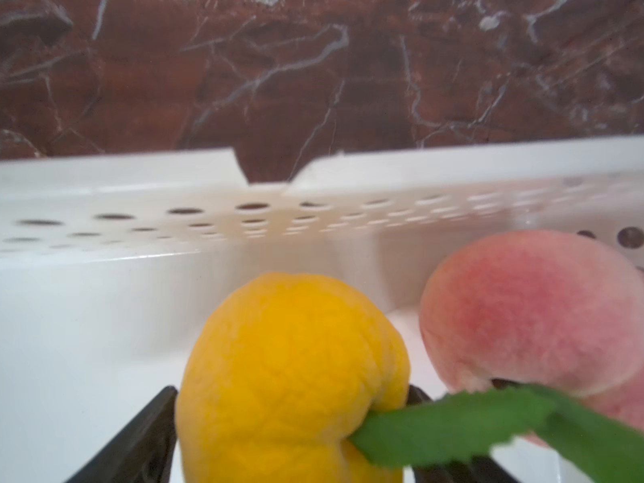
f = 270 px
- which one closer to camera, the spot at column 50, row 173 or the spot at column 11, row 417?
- the spot at column 50, row 173
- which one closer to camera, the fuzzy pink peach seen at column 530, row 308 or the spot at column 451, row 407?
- the spot at column 451, row 407
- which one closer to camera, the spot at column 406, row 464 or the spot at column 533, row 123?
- the spot at column 406, row 464
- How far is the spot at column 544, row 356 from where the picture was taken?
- 8.8 centimeters
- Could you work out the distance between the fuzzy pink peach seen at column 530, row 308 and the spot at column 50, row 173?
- 12.6 centimeters
